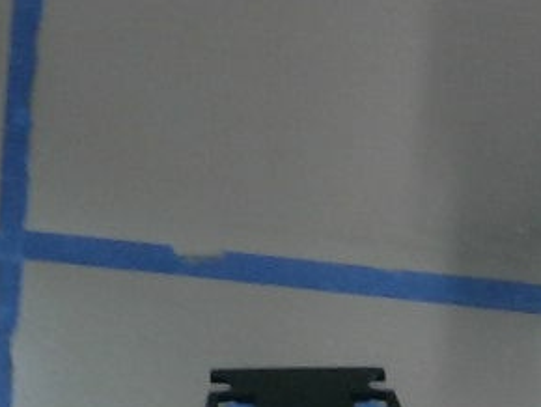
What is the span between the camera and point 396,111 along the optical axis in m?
0.28

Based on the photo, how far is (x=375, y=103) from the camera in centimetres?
28.1

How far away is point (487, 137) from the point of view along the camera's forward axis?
0.28m

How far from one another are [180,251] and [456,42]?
112 millimetres

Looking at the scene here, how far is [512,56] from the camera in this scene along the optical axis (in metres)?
0.28

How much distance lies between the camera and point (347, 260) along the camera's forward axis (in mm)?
287

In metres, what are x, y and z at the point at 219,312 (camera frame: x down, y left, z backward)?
(0.036, 0.017, -0.289)

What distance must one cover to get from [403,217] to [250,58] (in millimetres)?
72

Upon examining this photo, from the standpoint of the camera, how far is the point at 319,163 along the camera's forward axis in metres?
0.28

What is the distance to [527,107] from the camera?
282mm

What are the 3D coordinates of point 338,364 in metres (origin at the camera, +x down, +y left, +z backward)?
(0.054, -0.022, -0.292)

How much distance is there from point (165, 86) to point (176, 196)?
0.119ft

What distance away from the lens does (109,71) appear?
0.28 m

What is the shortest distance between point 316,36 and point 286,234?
2.56 inches

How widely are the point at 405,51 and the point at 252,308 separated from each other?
0.321ft

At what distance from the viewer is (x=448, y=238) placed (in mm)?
287

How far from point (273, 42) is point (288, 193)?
0.05m

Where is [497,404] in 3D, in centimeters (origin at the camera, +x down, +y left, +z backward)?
(6.7, -7.5, -29.4)
